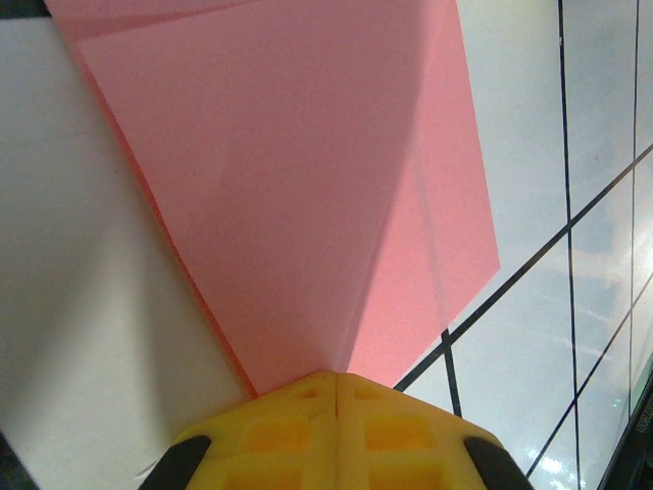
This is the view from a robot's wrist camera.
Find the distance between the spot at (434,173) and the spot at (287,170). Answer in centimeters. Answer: 5.0 centimetres
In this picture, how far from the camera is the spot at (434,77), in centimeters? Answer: 10.8 centimetres
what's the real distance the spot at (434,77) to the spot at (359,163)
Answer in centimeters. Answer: 3.7 centimetres
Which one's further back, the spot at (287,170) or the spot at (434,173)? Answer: the spot at (434,173)
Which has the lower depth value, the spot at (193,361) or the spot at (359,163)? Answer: the spot at (193,361)
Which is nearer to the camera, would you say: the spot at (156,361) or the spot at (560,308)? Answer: the spot at (156,361)
